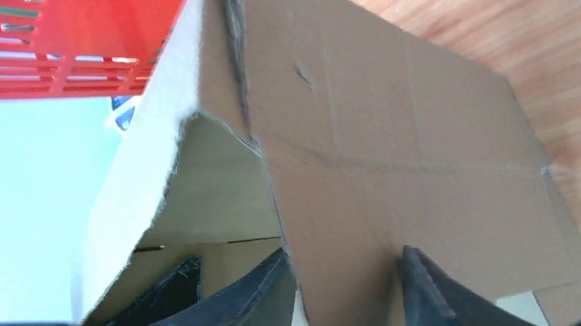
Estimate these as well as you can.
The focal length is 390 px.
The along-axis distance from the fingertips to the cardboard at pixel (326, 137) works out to 3 centimetres.
